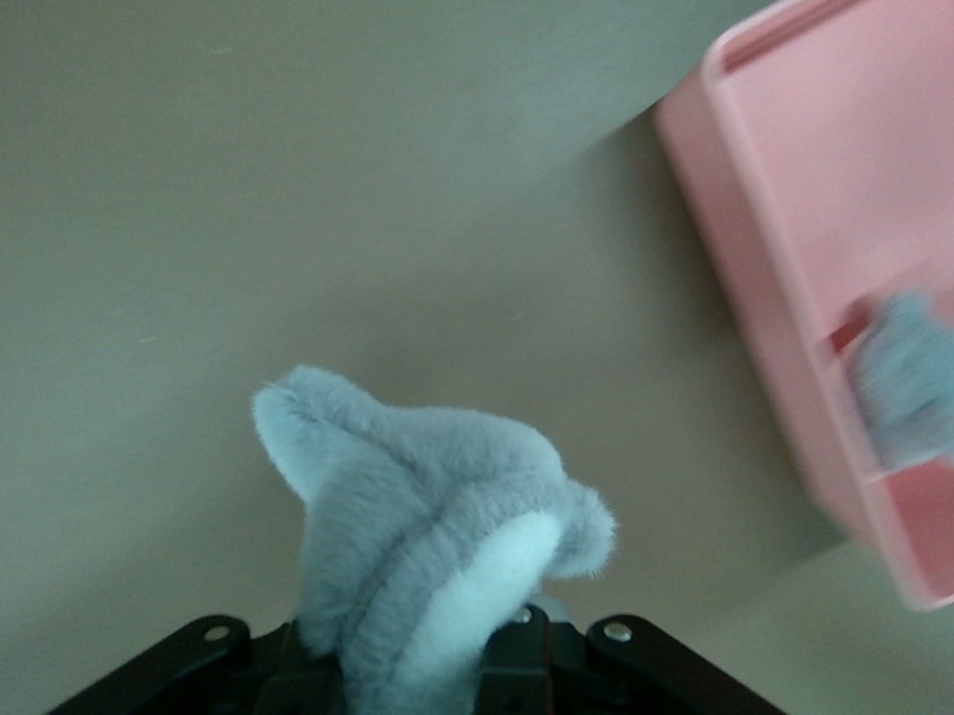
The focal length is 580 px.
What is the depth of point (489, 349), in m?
0.371
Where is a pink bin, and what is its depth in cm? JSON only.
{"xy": [807, 133], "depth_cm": 34.5}
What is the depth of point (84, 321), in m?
0.358
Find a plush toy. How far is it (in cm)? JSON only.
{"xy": [441, 510], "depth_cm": 12.6}
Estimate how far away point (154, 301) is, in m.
0.357
